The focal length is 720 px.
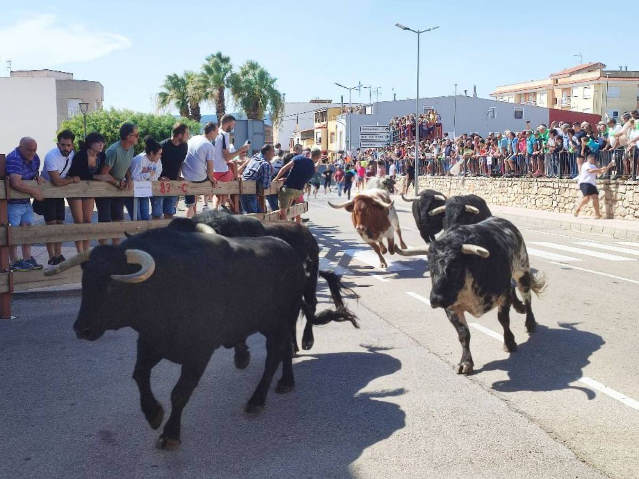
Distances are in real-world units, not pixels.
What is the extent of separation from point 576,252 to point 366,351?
9.12 metres

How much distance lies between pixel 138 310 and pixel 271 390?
170cm

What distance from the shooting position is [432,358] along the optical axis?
6.68 meters

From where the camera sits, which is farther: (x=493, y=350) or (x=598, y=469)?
(x=493, y=350)

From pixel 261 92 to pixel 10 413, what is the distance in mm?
43196

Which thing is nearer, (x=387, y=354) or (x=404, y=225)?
(x=387, y=354)

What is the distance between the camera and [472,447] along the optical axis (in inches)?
180

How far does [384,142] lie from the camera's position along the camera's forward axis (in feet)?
165

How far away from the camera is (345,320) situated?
6.65 meters

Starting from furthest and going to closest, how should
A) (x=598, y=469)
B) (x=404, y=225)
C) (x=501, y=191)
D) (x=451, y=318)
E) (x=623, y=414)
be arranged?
(x=501, y=191) > (x=404, y=225) > (x=451, y=318) > (x=623, y=414) > (x=598, y=469)

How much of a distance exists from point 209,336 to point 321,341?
9.34 ft

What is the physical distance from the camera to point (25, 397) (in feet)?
18.4

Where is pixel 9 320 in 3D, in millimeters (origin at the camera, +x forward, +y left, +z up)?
(8242, 3547, -923)

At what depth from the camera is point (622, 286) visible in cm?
1047

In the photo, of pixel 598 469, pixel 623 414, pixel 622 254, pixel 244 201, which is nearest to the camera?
pixel 598 469

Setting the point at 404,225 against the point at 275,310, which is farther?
the point at 404,225

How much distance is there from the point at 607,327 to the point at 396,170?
36730 millimetres

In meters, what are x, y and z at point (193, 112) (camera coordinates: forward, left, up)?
(47.00, 8.21, 8.28)

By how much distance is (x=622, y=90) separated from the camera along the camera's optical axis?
242 feet

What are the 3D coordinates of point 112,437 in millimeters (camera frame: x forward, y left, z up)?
(4785, 1377, -1317)

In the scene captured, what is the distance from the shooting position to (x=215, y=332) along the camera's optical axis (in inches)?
189

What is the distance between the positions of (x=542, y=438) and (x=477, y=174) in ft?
93.8

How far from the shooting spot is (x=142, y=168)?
32.1 ft
